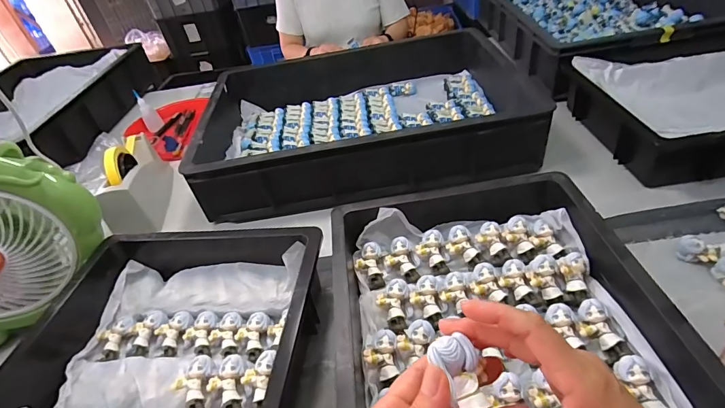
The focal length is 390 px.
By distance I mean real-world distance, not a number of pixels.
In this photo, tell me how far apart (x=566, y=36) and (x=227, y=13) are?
1.89 m

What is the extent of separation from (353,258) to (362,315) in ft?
0.28

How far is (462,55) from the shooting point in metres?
0.88

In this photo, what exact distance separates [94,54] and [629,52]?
1410 millimetres

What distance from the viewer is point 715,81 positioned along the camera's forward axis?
2.223 feet

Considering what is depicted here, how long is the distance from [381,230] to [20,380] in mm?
437

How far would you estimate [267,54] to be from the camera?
2.27 m

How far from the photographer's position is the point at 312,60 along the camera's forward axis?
2.980ft

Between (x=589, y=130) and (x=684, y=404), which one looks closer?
(x=684, y=404)

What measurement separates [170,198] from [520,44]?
2.713 feet

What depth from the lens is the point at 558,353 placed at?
22.5 cm

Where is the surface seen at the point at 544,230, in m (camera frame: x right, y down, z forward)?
(0.230, 0.034, 0.495)

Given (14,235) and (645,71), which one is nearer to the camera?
(14,235)

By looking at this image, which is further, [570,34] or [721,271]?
[570,34]

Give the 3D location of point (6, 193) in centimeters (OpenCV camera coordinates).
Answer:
(-40.5, -1.2, 44.4)

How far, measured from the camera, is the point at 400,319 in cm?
43.7

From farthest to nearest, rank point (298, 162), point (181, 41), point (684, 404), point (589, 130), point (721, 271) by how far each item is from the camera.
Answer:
point (181, 41) → point (589, 130) → point (298, 162) → point (721, 271) → point (684, 404)

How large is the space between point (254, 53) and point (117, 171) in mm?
1863

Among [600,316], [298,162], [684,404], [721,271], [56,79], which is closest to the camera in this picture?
[684,404]

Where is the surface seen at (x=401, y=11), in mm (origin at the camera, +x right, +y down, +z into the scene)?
(119, -587, 1194)

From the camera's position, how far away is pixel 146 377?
0.43 metres

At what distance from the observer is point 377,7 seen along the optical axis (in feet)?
3.88

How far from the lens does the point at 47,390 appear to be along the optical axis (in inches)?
17.47
